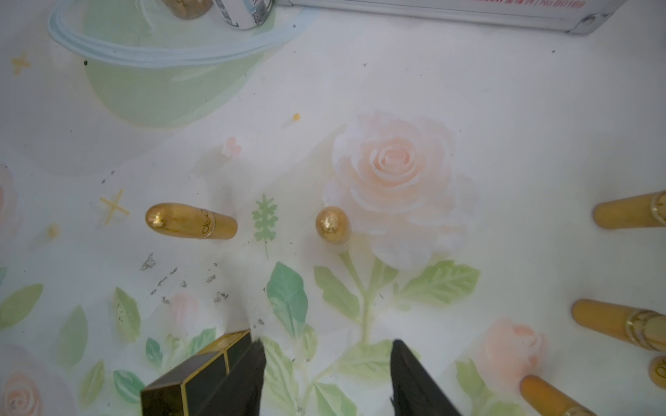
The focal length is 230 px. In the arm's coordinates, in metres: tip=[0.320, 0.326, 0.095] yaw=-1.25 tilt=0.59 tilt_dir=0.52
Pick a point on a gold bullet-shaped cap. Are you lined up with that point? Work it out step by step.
Gold bullet-shaped cap: pixel (177, 220)
Spot straight below the gripper: (342, 301)
Error right in the picture ≈ -0.090 m
Error up in the picture ≈ 0.052 m
Picture right, in the arm's axes = (cos(yaw), sin(yaw)) = (cos(-1.25), sin(-1.25)) = (0.315, -0.949)
Picture up, in the arm's axes = (-sin(yaw), cos(yaw)) = (0.949, 0.315)
Move = error right · picture right + error up · picture up = -0.090 · (0.315, -0.949) + 0.052 · (0.949, 0.315) = (0.021, 0.102) m
Target = tip + move = (0.320, 0.326) + (0.021, 0.102) = (0.341, 0.428) m
Length of the move = √(0.021² + 0.102²) = 0.104 m
Lined up (within 0.02 m)? 0.104 ≥ 0.02, so no
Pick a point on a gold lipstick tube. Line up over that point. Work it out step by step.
Gold lipstick tube: pixel (544, 397)
Spot straight below the gripper: (342, 301)
Error right in the picture ≈ 0.124 m
Error up in the picture ≈ -0.044 m
Picture right, in the arm's axes = (cos(yaw), sin(yaw)) = (cos(-1.25), sin(-1.25)) = (0.315, -0.949)
Picture up, in the arm's axes = (-sin(yaw), cos(yaw)) = (0.949, 0.315)
Move = error right · picture right + error up · picture up = 0.124 · (0.315, -0.949) + (-0.044) · (0.949, 0.315) = (-0.003, -0.132) m
Target = tip + move = (0.320, 0.326) + (-0.003, -0.132) = (0.317, 0.194) m
Length of the move = √((-0.003)² + (-0.132)²) = 0.132 m
Already lined up (within 0.02 m)? 0.132 ≥ 0.02, so no
